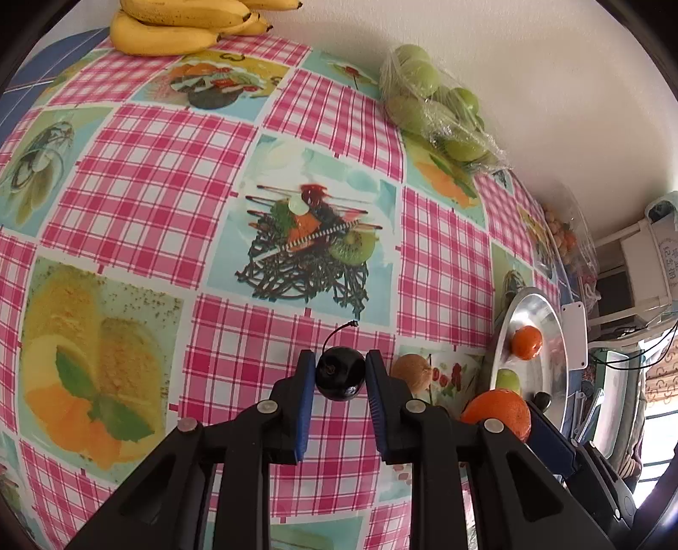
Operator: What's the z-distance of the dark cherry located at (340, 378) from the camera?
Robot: About 0.119 m.
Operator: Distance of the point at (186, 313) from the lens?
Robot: About 0.117 m.
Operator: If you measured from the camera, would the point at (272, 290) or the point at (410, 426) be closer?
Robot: The point at (410, 426).
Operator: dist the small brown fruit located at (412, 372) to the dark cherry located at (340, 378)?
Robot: About 0.049 m.
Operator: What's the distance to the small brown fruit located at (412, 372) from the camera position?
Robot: About 0.142 m.
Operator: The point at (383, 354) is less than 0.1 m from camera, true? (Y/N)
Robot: N.
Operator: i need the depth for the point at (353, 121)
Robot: About 0.213 m.
